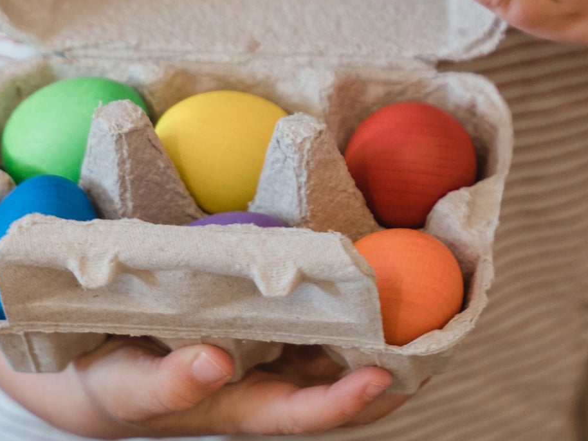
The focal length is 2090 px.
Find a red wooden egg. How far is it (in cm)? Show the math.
Position in the image: (410, 161)
Opposite edges: (363, 192), (462, 126)
Size in pixels = √((462 − 363)² + (192 − 126)²) = 119 px
True size ≈ 3.3 cm
Distance from the camera = focal length × true size ÷ size in pixels = 2090 × 3.3 ÷ 119 = 58.0 cm
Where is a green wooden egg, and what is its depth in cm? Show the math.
Position in the image: (57, 126)
Opposite edges: (6, 168), (115, 80)
Size in pixels = √((115 − 6)² + (168 − 80)²) = 140 px
True size ≈ 3.8 cm
Distance from the camera = focal length × true size ÷ size in pixels = 2090 × 3.8 ÷ 140 = 56.7 cm
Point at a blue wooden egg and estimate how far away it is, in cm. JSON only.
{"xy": [7, 216], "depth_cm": 53.0}
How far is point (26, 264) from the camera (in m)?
0.50
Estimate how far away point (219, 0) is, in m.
0.62
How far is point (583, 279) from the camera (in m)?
0.69
